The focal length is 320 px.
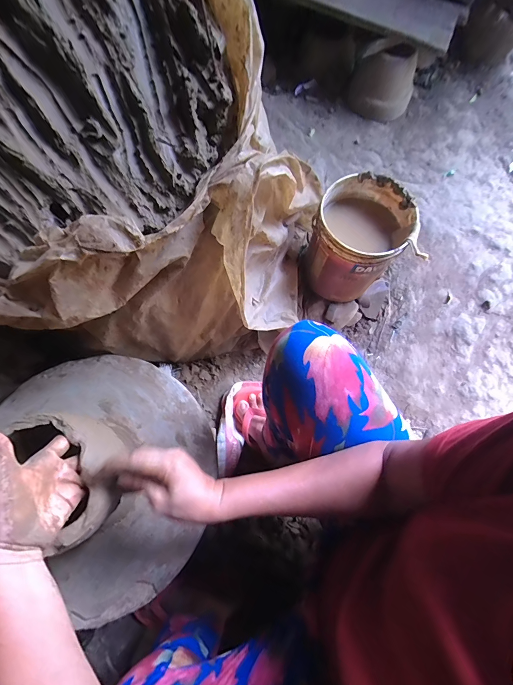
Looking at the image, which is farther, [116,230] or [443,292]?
[443,292]

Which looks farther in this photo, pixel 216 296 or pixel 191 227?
pixel 216 296

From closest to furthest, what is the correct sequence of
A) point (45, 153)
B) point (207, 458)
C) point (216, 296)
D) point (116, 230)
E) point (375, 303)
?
point (116, 230), point (45, 153), point (207, 458), point (216, 296), point (375, 303)

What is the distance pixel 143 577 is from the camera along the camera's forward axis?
0.419 meters

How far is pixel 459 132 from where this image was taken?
88.6cm

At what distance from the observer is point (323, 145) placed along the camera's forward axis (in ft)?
2.787

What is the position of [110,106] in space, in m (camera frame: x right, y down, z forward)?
(-0.167, -0.269, 0.360)

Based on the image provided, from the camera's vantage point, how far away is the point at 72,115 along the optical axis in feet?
1.164

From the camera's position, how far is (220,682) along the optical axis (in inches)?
13.92

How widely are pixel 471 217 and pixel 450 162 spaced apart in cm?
19.9

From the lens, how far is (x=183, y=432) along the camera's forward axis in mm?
484

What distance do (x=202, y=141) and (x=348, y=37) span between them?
72.3cm

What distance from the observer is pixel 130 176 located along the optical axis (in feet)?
1.213

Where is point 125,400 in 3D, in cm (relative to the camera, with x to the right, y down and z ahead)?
(-20.7, 9.2, 49.8)

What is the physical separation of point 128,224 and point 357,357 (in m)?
0.279

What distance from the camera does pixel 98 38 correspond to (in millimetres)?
339

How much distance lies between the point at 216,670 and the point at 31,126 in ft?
2.136

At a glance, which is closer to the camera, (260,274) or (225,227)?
(225,227)

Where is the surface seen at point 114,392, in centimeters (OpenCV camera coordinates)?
(-22.6, 7.9, 50.3)

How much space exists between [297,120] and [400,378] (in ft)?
2.408

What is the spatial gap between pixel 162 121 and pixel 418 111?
879 millimetres

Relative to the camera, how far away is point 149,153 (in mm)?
368

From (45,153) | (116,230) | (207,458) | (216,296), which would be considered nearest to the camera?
(116,230)
